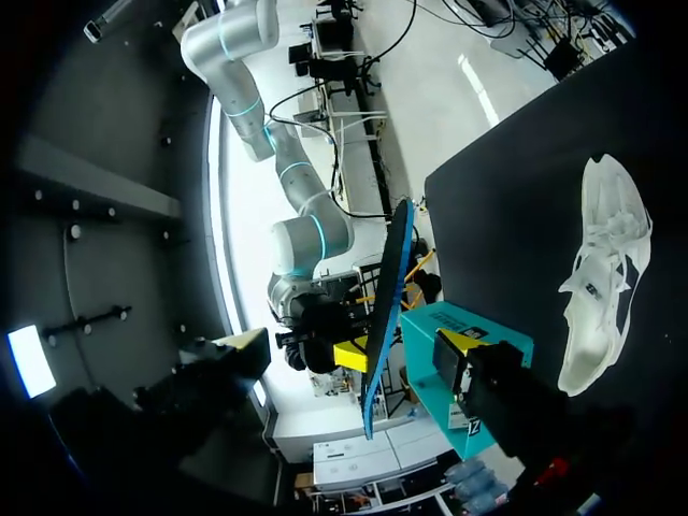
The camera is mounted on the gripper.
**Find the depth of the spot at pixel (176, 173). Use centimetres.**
Close to 252.2 centimetres.

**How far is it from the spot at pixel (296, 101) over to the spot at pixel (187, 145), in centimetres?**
I get 190.2 centimetres.

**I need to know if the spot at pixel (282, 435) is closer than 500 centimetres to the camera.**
Yes.

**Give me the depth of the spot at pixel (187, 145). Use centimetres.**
I'd estimate 255.8 centimetres.

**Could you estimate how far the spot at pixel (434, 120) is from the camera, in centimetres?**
Close to 162.0 centimetres.

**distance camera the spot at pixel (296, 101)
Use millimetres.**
It's 3050 millimetres away.

